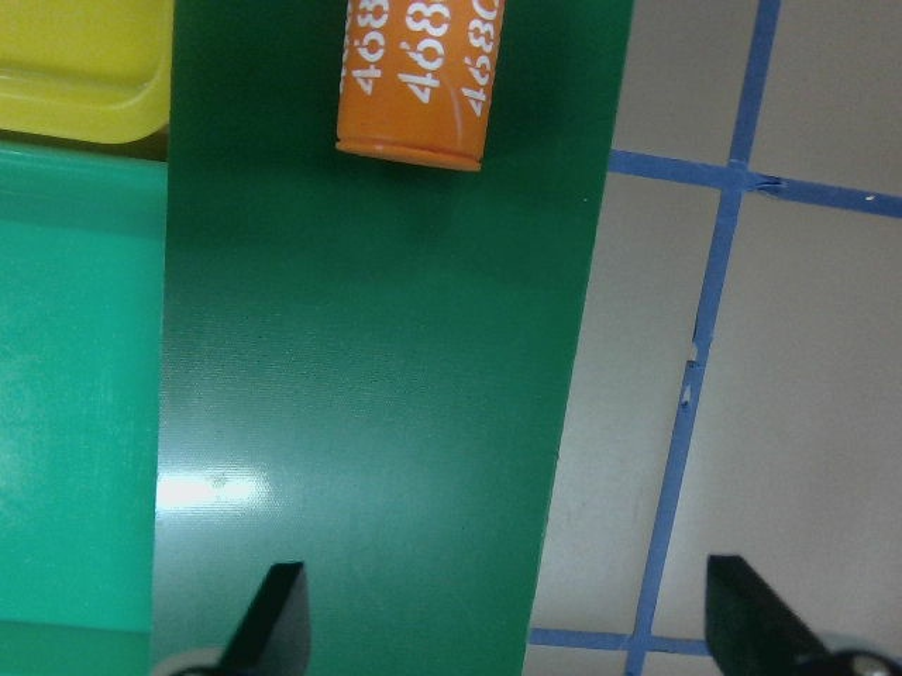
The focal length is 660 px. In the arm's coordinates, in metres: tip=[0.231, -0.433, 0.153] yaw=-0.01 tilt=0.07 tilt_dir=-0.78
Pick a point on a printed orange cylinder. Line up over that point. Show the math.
Printed orange cylinder: pixel (417, 59)
Spot straight below the gripper: (474, 454)
Error right in the picture ≈ -0.016 m
Error up in the picture ≈ 0.130 m
Picture right, in the arm's axes = (cos(yaw), sin(yaw)) = (cos(-0.01), sin(-0.01)) = (1.000, -0.010)
Picture up, in the arm's axes = (-sin(yaw), cos(yaw)) = (0.010, 1.000)
Move = error right × picture right + error up × picture up = -0.016 × (1.000, -0.010) + 0.130 × (0.010, 1.000) = (-0.015, 0.130) m
Goal = tip + move = (0.231, -0.433) + (-0.015, 0.130) = (0.216, -0.303) m
Distance to move = √((-0.015)² + 0.130²) = 0.131 m
Lined up already (within 0.02 m)? 0.131 ≥ 0.02, so no
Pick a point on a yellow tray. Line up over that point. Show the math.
Yellow tray: pixel (86, 64)
Spot straight below the gripper: (474, 454)
Error right in the picture ≈ -0.156 m
Error up in the picture ≈ 0.157 m
Picture right, in the arm's axes = (cos(yaw), sin(yaw)) = (cos(-0.01), sin(-0.01)) = (1.000, -0.010)
Picture up, in the arm's axes = (-sin(yaw), cos(yaw)) = (0.010, 1.000)
Move = error right × picture right + error up × picture up = -0.156 × (1.000, -0.010) + 0.157 × (0.010, 1.000) = (-0.154, 0.159) m
Goal = tip + move = (0.231, -0.433) + (-0.154, 0.159) = (0.077, -0.274) m
Distance to move = √((-0.154)² + 0.159²) = 0.221 m
Lined up already (within 0.02 m)? 0.221 ≥ 0.02, so no
